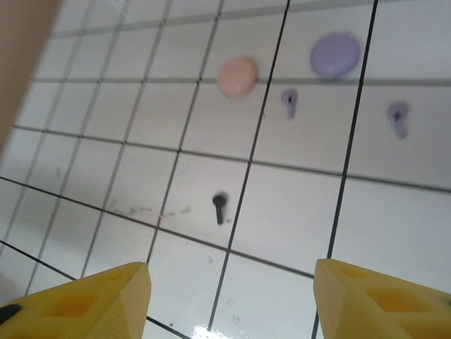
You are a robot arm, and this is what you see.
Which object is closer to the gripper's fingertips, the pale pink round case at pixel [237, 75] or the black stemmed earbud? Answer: The black stemmed earbud
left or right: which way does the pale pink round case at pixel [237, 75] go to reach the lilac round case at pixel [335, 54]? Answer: Right
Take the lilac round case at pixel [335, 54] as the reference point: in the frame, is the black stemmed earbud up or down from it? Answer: Down
